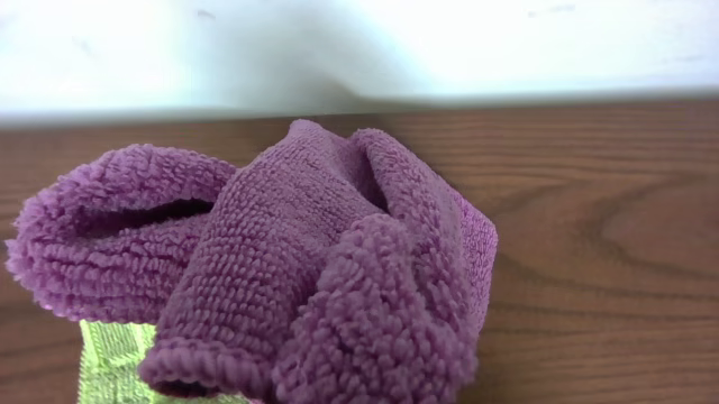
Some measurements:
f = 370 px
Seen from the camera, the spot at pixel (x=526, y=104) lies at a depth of 11.0 in.
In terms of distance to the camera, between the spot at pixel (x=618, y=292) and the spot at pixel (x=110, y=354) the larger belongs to the spot at pixel (x=618, y=292).
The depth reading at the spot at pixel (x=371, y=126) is 10.4 in.
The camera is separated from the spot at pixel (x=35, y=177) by 9.4 in.
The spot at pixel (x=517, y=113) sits 10.7 in from the camera.
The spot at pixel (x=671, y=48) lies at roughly 10.7 in from the camera.
